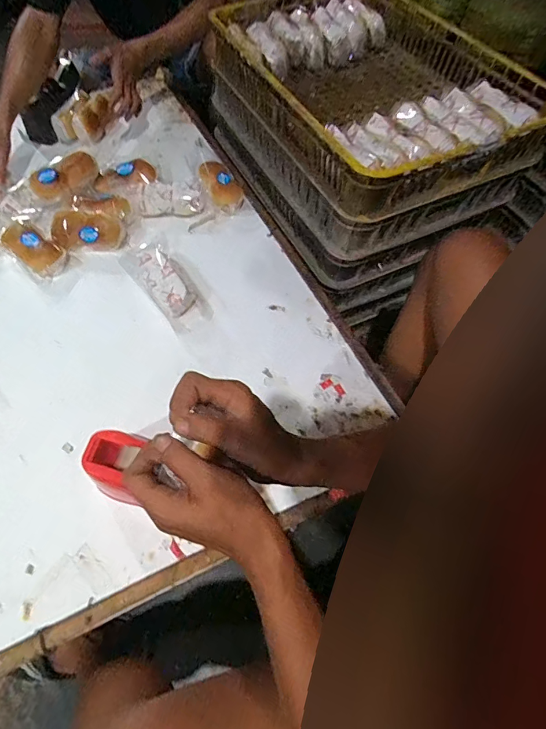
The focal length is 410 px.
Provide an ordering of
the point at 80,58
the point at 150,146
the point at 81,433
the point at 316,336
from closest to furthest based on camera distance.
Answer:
1. the point at 81,433
2. the point at 316,336
3. the point at 150,146
4. the point at 80,58

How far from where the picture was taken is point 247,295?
2.455ft

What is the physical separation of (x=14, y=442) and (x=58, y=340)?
0.615 feet

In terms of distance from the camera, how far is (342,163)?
1.949 feet

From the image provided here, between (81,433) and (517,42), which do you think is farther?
(517,42)

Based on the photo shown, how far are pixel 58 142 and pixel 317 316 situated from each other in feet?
2.618

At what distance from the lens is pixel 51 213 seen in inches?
30.52

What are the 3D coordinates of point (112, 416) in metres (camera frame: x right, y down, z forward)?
(-0.258, 0.081, 0.633)

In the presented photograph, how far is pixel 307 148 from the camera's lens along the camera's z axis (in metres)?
0.656

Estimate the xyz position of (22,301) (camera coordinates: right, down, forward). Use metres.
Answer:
(-0.471, -0.121, 0.711)

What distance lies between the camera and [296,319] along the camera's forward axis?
0.731 m

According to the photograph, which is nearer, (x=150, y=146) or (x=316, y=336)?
(x=316, y=336)

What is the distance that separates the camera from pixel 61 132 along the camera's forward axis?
916mm

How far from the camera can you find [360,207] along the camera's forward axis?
0.631 metres

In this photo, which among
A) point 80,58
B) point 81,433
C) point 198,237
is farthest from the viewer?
point 80,58

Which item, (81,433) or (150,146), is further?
(150,146)

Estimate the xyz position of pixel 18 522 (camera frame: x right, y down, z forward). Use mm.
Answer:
(-357, 218, 549)

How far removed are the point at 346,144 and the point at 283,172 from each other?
0.182 m

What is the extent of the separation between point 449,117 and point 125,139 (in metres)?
0.741

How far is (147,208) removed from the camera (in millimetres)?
804

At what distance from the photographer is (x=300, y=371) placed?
2.274 feet

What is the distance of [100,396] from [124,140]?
70.5 cm

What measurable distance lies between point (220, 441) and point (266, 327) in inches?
16.14
